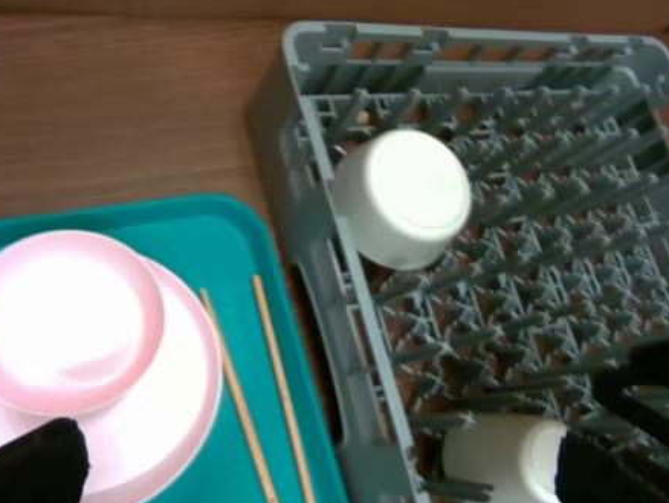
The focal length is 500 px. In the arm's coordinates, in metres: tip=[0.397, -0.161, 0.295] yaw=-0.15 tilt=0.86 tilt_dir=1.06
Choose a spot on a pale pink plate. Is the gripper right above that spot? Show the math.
Pale pink plate: at (147, 431)
Where the gripper would land: (165, 440)
Gap right in the image ≈ -0.013 m
Gap up in the image ≈ 0.005 m
Image right, in the arm's axes = (cos(yaw), sin(yaw)) = (cos(-0.15), sin(-0.15)) = (0.989, -0.149)
Image up, in the arm's axes = (-sin(yaw), cos(yaw)) = (0.149, 0.989)
Move = gap right × image right + gap up × image up = -0.013 × (0.989, -0.149) + 0.005 × (0.149, 0.989) = (-0.012, 0.007) m
Target = tip + move = (0.397, -0.161) + (-0.012, 0.007) = (0.385, -0.154) m
Length of the move = √((-0.012)² + 0.007²) = 0.014 m
Lined up (within 0.02 m)? 0.014 < 0.02, so yes
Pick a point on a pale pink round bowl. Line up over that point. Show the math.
Pale pink round bowl: at (28, 335)
Where the gripper would land: (165, 440)
Gap right in the image ≈ -0.099 m
Gap up in the image ≈ 0.067 m
Image right, in the arm's axes = (cos(yaw), sin(yaw)) = (cos(-0.15), sin(-0.15)) = (0.989, -0.149)
Image up, in the arm's axes = (-sin(yaw), cos(yaw)) = (0.149, 0.989)
Move = gap right × image right + gap up × image up = -0.099 × (0.989, -0.149) + 0.067 × (0.149, 0.989) = (-0.088, 0.081) m
Target = tip + move = (0.397, -0.161) + (-0.088, 0.081) = (0.309, -0.080) m
Length of the move = √((-0.088)² + 0.081²) = 0.120 m
Lined up already (within 0.02 m)? 0.120 ≥ 0.02, so no
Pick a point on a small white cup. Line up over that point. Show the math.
Small white cup: at (402, 191)
Where the gripper would land: (165, 440)
Gap right in the image ≈ 0.145 m
Gap up in the image ≈ 0.182 m
Image right, in the arm's axes = (cos(yaw), sin(yaw)) = (cos(-0.15), sin(-0.15)) = (0.989, -0.149)
Image up, in the arm's axes = (-sin(yaw), cos(yaw)) = (0.149, 0.989)
Move = gap right × image right + gap up × image up = 0.145 × (0.989, -0.149) + 0.182 × (0.149, 0.989) = (0.171, 0.158) m
Target = tip + move = (0.397, -0.161) + (0.171, 0.158) = (0.568, -0.003) m
Length of the move = √(0.171² + 0.158²) = 0.233 m
Lined up already (within 0.02 m)? 0.233 ≥ 0.02, so no
